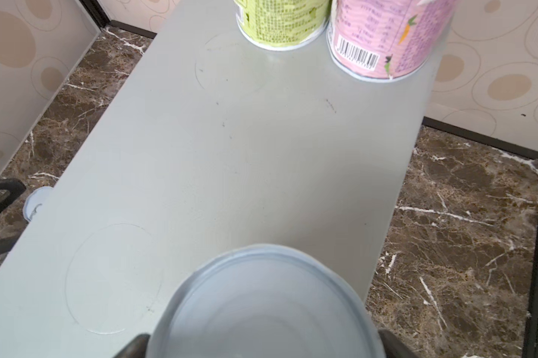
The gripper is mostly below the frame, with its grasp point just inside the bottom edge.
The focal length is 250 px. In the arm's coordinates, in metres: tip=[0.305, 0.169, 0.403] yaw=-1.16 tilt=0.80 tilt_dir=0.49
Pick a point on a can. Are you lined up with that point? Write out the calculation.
Can: at (389, 18)
Spot straight below the gripper: (267, 330)
Offset right in the image ~ 0.071 m
Offset up in the image ~ 0.151 m
Image right, in the arm's axes = (cos(yaw), sin(yaw)) = (cos(-1.16), sin(-1.16)) = (0.399, -0.917)
Image up, in the arm's axes = (-sin(yaw), cos(yaw)) = (0.917, 0.399)
Move = offset right * image right + offset up * image up = 0.071 * (0.399, -0.917) + 0.151 * (0.917, 0.399) = (0.167, -0.005) m
Goal = tip + move = (0.305, 0.169) + (0.167, -0.005) = (0.472, 0.164) m
Distance to move = sqrt(0.167**2 + (-0.005)**2) = 0.167 m
Lined up (within 0.02 m)? 0.167 >= 0.02, so no
